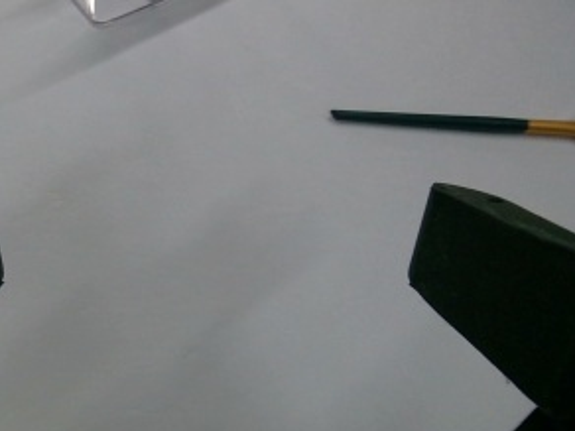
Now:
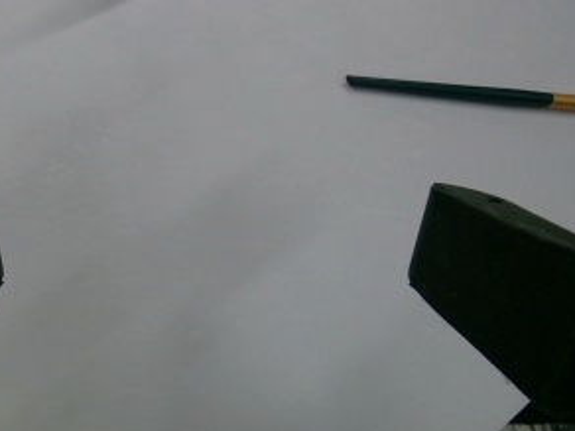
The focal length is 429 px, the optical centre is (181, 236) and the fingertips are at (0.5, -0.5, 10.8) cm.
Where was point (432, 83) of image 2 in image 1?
[412, 114]
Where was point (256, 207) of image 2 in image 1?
[252, 236]
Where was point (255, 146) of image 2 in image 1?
[247, 178]
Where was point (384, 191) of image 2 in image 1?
[374, 217]
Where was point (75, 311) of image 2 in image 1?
[76, 334]
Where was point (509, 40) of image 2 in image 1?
[481, 72]
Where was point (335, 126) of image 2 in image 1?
[323, 157]
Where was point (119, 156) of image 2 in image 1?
[119, 191]
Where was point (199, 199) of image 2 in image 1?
[196, 229]
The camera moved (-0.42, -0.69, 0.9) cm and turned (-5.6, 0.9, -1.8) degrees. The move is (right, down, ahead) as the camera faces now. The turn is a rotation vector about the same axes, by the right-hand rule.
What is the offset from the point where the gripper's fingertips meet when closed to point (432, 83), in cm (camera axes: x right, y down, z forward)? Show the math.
Match in image 1: (412, 114)
Lens distortion: small, but there's too little parallax to triangulate reliably
Depth by eye ≈ 22.7 cm
Right of the camera ≈ 13.5 cm
Down from the camera ≈ -8.2 cm
From the fingertips = (right, down, depth) − fingertips = (13.5, -8.2, 22.7) − (0.5, -0.5, 10.8) = (13.0, -7.7, 11.9) cm
Between the fingers? no
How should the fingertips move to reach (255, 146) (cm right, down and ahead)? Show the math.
Match in image 1: (247, 178)
Lens distortion: small
With the camera's turn undone = (247, 178) rotated by (5.6, -0.9, 1.8) degrees = (244, 137)
Disparity in x = 244 − 255 = -11 px
Pixels from centre = 244 − 181 = 63 px
Depth = (focal length × move right − pixels from centre × move ahead) ÷ disparity = (429 × (-0.42) − 63 × 0.9) ÷ (-11) = (-180.18 − 56.7) ÷ (-11) = -236.88 ÷ (-11) = 21.5 cm
Right of the camera = (x − centre x) × depth ÷ focal length = (255 − 181) × 21.5 ÷ 429 = 3.7 cm
Down from the camera = (y − centre y) × depth ÷ focal length = (146 − 236) × 21.5 ÷ 429 = -4.5 cm
From the fingertips = (right, down, depth) − fingertips = (3.7, -4.5, 21.5) − (0.5, -0.5, 10.8) = (3.2, -4.0, 10.7) cm
Between the fingers? no
